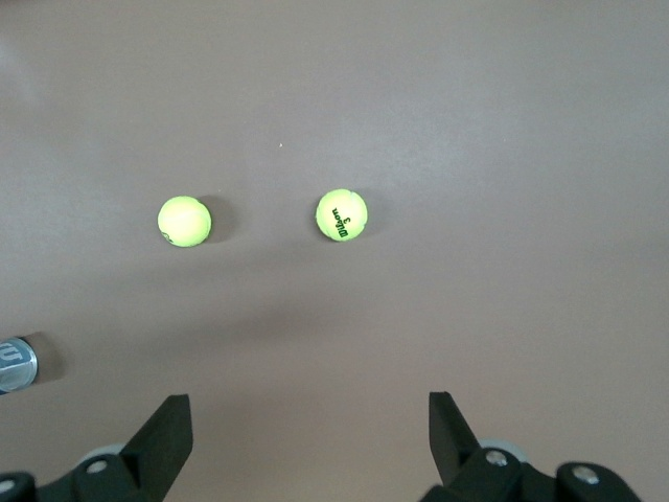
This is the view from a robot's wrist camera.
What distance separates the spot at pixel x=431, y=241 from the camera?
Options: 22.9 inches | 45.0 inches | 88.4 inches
22.9 inches
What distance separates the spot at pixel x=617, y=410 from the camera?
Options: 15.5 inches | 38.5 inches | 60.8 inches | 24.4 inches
24.4 inches
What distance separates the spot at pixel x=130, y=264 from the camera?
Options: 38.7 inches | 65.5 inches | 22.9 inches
22.9 inches
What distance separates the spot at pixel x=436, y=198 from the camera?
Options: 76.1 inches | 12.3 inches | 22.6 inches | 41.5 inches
22.6 inches
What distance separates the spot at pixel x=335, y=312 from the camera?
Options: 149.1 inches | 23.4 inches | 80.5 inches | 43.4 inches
23.4 inches
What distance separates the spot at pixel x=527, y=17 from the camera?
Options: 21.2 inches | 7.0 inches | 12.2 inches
21.2 inches
